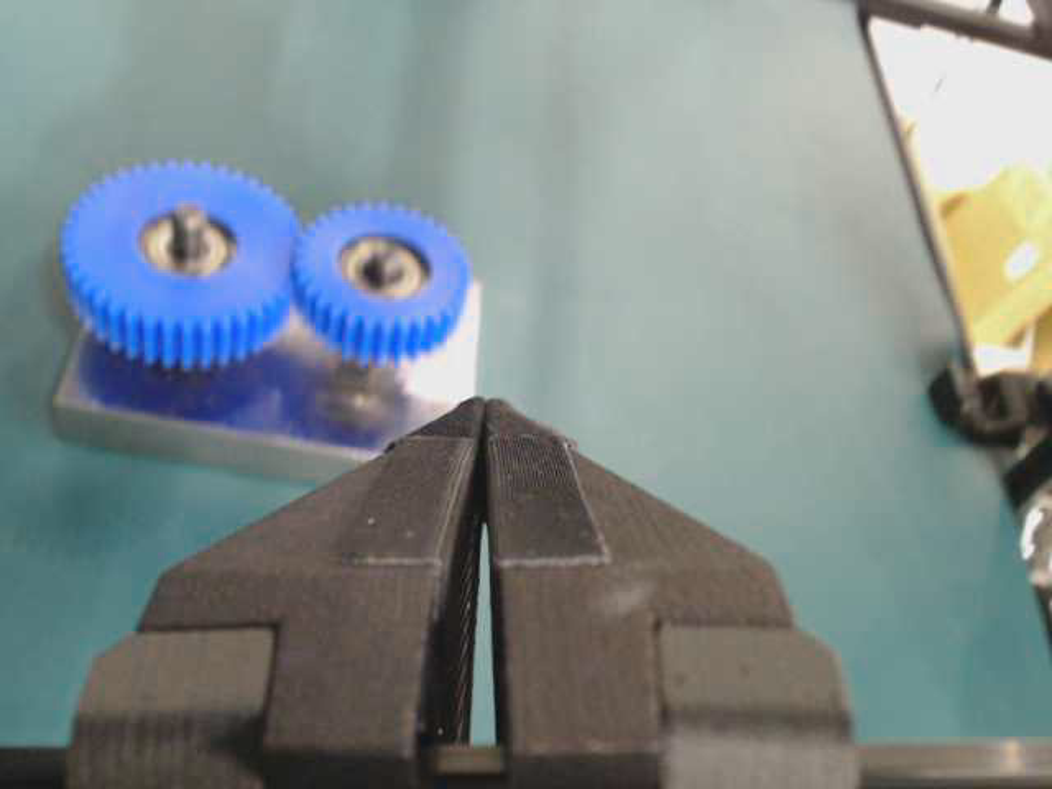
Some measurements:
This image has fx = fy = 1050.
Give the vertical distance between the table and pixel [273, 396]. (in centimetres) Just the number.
2.2
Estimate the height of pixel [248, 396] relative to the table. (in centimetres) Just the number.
2.2
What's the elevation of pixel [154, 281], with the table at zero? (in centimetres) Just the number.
6.7
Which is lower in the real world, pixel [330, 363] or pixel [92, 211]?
pixel [330, 363]
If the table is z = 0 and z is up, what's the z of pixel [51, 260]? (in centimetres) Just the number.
0.0
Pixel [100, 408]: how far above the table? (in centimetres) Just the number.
2.2
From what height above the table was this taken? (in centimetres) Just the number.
34.4
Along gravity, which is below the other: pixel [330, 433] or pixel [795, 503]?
pixel [795, 503]
